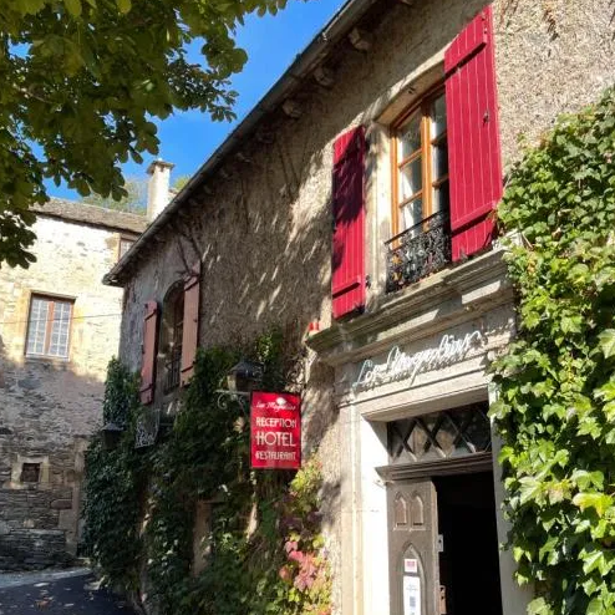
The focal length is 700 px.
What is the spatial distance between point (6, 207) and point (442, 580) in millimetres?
4349

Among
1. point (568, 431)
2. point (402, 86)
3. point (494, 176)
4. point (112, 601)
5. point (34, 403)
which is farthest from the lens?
point (34, 403)

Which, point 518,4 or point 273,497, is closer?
point 518,4

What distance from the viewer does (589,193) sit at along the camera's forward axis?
3.84 metres

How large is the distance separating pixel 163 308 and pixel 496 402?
7.15 metres

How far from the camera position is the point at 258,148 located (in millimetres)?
7909

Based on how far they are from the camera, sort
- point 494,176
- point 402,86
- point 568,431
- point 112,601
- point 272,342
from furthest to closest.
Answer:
point 112,601
point 272,342
point 402,86
point 494,176
point 568,431

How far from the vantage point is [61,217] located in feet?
56.7

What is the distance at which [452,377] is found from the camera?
15.0 ft

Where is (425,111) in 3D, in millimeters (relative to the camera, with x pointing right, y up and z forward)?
(931, 1551, 5542)

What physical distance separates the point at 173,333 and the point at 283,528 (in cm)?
489

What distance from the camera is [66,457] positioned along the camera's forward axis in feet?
52.7

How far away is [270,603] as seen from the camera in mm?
5809

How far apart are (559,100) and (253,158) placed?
172 inches

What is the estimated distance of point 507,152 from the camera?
4499 mm

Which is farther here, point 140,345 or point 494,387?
point 140,345

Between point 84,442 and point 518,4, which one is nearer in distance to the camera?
point 518,4

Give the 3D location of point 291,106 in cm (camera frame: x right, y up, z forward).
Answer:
(-16, 203, 707)

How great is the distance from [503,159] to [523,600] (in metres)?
2.65

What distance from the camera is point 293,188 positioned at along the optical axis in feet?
23.3

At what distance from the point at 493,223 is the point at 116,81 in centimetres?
256

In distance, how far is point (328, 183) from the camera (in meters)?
6.45

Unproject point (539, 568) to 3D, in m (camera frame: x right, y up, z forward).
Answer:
(1.21, -1.36, 3.61)
